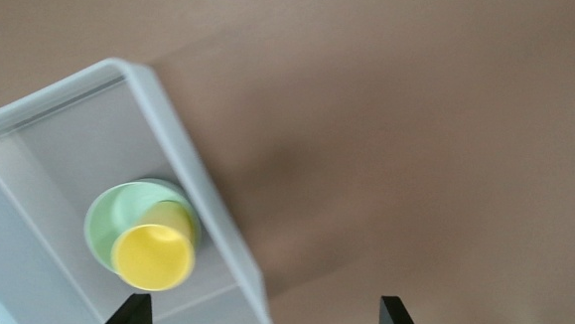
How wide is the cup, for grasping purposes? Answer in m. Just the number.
0.086

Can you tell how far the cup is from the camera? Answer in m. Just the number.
0.407

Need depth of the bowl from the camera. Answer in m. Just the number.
0.445

